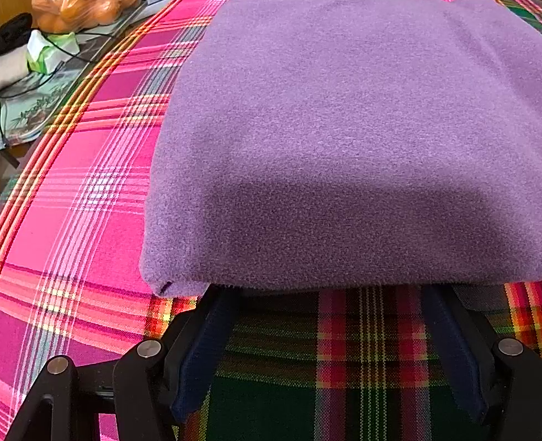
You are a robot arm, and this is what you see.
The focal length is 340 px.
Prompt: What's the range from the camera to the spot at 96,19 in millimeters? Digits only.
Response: 668

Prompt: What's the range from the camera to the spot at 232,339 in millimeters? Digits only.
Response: 122

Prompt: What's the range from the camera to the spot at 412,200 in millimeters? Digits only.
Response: 94

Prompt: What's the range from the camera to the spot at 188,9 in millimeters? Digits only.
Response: 319

